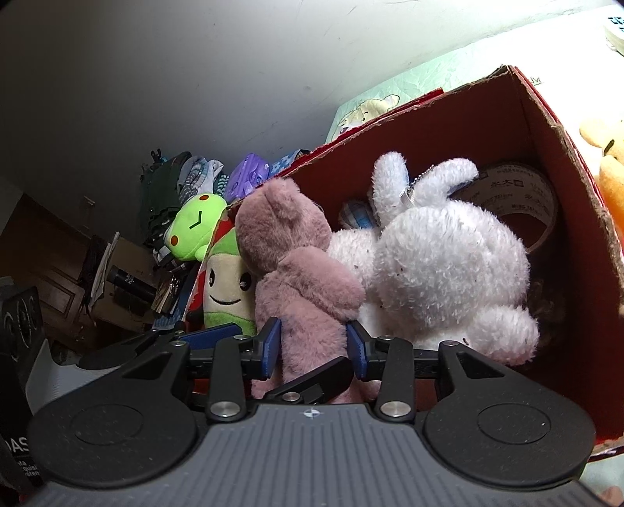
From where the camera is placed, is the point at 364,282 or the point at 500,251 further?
the point at 364,282

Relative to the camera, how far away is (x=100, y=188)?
1.152m

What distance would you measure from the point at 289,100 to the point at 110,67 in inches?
21.53

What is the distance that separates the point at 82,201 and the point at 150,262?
2.791ft

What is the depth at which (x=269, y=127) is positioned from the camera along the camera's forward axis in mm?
687

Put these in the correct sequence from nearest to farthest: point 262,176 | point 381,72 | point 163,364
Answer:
point 163,364 < point 381,72 < point 262,176

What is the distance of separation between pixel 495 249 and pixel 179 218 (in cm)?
50.4

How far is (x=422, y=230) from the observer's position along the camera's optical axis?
118 mm

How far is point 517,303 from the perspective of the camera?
0.103 metres

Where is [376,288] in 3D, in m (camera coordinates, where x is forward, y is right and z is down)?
(0.151, 0.033, 0.018)

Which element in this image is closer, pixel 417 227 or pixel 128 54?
pixel 417 227

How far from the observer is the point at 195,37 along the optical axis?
47.2 centimetres

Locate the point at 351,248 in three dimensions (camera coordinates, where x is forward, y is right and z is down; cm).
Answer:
(17.6, 2.3, -0.3)

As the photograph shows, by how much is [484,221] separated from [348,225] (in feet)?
0.469

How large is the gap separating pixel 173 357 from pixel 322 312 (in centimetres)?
8.5

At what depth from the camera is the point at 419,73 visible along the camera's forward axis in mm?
428

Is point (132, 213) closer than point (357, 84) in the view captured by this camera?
No

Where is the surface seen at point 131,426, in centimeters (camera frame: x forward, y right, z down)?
(4.3, -3.7, 3.5)

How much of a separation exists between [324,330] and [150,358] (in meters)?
0.088

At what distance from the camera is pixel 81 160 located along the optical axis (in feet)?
3.187

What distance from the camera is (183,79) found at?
0.582 m

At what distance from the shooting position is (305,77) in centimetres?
54.1

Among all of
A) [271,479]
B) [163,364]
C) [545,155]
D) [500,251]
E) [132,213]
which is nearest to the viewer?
[271,479]
